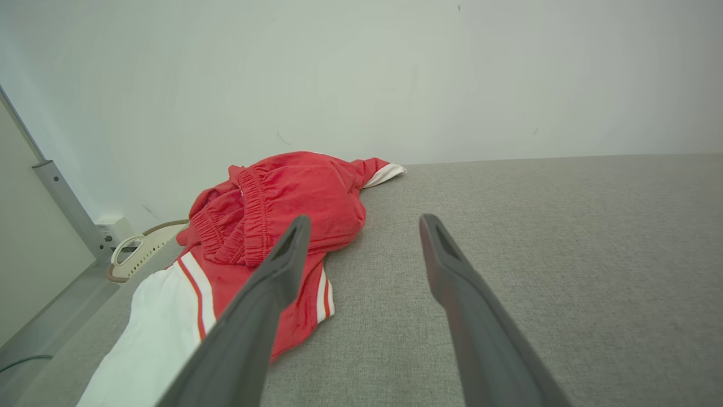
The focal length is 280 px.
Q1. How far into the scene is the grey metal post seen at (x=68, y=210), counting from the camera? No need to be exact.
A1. 27 inches

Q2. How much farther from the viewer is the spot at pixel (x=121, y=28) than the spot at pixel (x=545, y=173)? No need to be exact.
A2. 8 inches

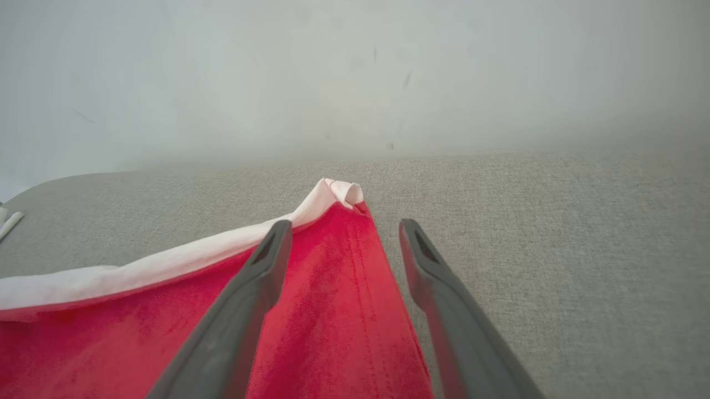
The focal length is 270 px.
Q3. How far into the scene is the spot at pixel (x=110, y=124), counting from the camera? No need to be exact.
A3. 16 inches

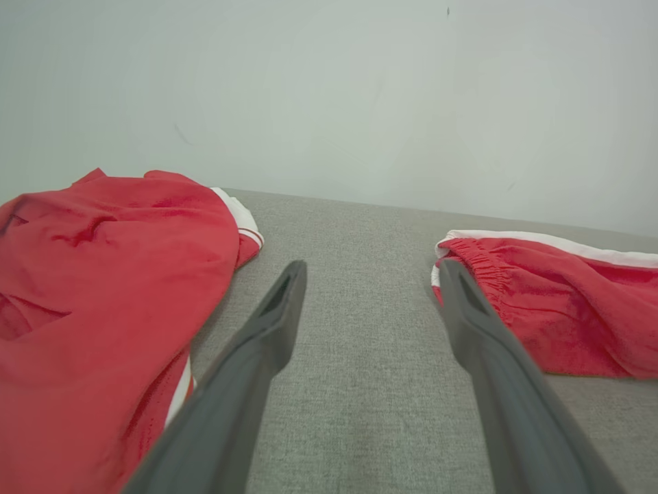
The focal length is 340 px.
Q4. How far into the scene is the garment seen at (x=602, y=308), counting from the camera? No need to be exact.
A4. 7 inches

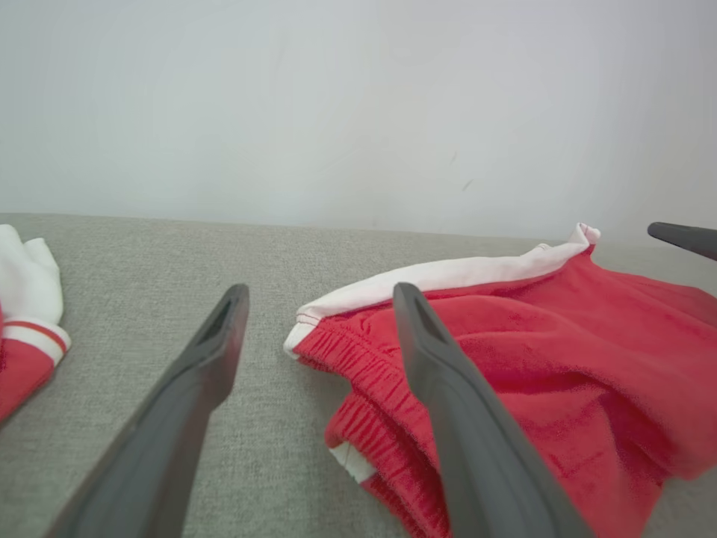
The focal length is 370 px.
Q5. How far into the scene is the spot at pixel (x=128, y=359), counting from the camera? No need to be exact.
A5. 6 inches

